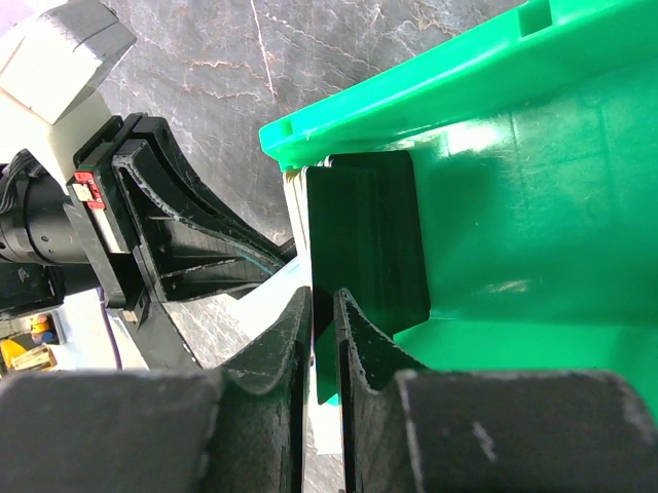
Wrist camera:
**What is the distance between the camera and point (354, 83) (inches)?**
Somewhere near 8.8 inches.

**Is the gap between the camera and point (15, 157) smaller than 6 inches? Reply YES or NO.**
NO

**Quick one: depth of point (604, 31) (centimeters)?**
It's 9.7 centimeters away.

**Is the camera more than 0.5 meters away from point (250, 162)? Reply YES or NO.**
NO

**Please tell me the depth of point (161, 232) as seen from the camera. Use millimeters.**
Depth: 227 millimeters.

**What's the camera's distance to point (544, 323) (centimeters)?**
Maybe 17.5 centimeters.

